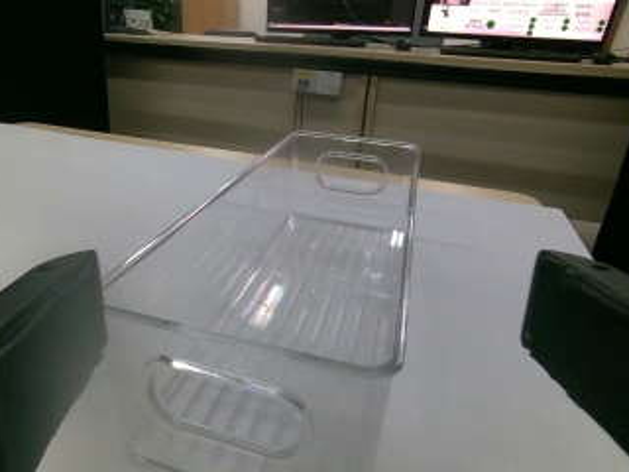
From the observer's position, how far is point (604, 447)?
7.46 inches

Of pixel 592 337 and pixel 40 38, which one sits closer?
pixel 592 337

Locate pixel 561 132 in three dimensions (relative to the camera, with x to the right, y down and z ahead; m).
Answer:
(0.782, -0.330, 1.435)

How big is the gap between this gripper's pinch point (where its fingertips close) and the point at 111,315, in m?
0.064

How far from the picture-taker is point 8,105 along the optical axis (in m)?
1.231

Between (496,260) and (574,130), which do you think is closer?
(496,260)

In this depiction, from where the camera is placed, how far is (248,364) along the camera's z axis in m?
0.122

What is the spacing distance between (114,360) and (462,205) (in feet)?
1.159

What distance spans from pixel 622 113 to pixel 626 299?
5.331ft

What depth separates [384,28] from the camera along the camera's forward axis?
169.0 cm

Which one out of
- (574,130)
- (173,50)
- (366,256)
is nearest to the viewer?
(366,256)

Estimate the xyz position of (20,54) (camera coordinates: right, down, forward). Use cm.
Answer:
(-89.5, -55.6, 121.4)

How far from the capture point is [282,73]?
1497mm

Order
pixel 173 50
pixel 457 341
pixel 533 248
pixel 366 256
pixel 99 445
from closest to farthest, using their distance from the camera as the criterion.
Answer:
1. pixel 99 445
2. pixel 457 341
3. pixel 366 256
4. pixel 533 248
5. pixel 173 50

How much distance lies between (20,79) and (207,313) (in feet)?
4.637

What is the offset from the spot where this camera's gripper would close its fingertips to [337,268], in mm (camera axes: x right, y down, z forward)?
(17, 16, 186)

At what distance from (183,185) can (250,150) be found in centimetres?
127.4

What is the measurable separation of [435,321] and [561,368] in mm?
174

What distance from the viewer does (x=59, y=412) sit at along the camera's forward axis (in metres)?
0.068

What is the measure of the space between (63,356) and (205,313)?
0.162m

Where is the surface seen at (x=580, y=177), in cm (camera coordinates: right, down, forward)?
(87.3, -19.2, 149.0)

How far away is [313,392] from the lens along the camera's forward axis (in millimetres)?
120

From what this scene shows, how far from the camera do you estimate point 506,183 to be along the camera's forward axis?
1544 mm

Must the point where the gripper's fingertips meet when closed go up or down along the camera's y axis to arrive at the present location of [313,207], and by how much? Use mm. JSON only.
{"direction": "up", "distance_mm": 30}

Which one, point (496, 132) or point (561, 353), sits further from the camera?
point (496, 132)

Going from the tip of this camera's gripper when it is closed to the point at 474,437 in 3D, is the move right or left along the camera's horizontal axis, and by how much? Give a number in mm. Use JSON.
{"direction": "right", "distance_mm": 69}

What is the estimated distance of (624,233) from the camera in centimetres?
116.5
